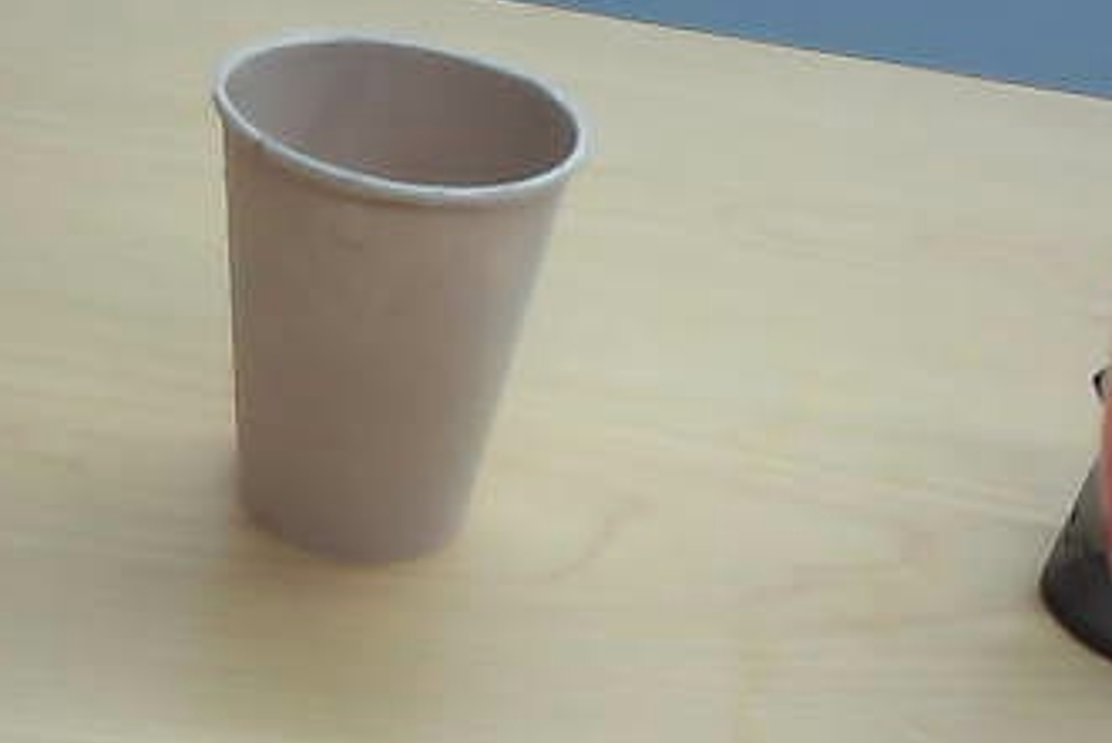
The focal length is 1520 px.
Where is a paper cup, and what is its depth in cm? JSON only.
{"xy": [381, 237], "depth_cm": 27.9}
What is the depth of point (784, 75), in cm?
64.7
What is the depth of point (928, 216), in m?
0.547
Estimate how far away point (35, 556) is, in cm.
32.2
